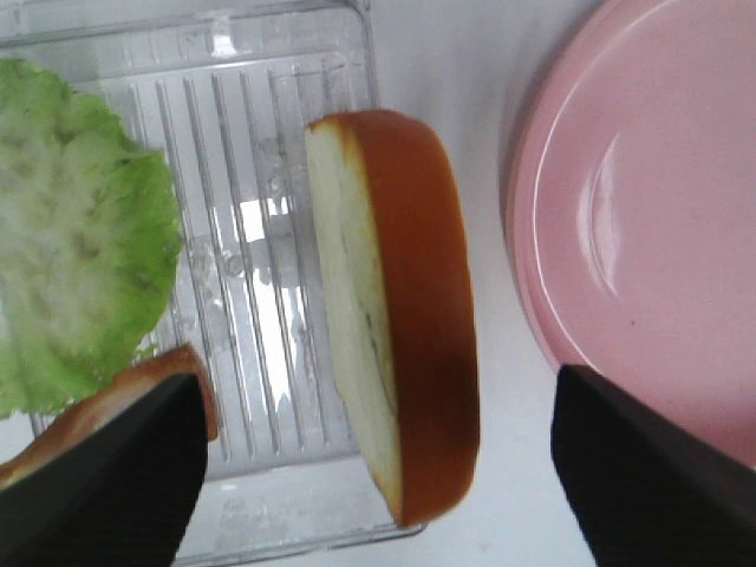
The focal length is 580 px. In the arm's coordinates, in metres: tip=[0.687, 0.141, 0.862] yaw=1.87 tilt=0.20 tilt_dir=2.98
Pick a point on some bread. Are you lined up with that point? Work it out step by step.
Bread: at (390, 230)
Spot straight below the gripper: (372, 398)
Gap right in the image ≈ 0.002 m
Gap up in the image ≈ 0.038 m
Image right, in the arm's axes = (cos(yaw), sin(yaw)) = (cos(1.87), sin(1.87)) = (-0.295, 0.956)
Image up, in the arm's axes = (-sin(yaw), cos(yaw)) = (-0.956, -0.295)
Move = gap right × image right + gap up × image up = 0.002 × (-0.295, 0.956) + 0.038 × (-0.956, -0.295) = (-0.037, -0.009) m
New position = tip + move = (0.687, 0.141) + (-0.037, -0.009) = (0.650, 0.132) m
Distance to move = √((-0.037)² + (-0.009)²) = 0.038 m
Lined up (within 0.02 m)? 0.038 ≥ 0.02, so no
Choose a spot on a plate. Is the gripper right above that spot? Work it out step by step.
Plate: at (631, 206)
Spot straight below the gripper: (372, 398)
Gap right in the image ≈ 0.123 m
Gap up in the image ≈ 0.031 m
Image right, in the arm's axes = (cos(yaw), sin(yaw)) = (cos(1.87), sin(1.87)) = (-0.295, 0.956)
Image up, in the arm's axes = (-sin(yaw), cos(yaw)) = (-0.956, -0.295)
Move = gap right × image right + gap up × image up = 0.123 × (-0.295, 0.956) + 0.031 × (-0.956, -0.295) = (-0.066, 0.108) m
New position = tip + move = (0.687, 0.141) + (-0.066, 0.108) = (0.621, 0.249) m
Distance to move = √((-0.066)² + 0.108²) = 0.127 m
Lined up (within 0.02 m)? 0.127 ≥ 0.02, so no
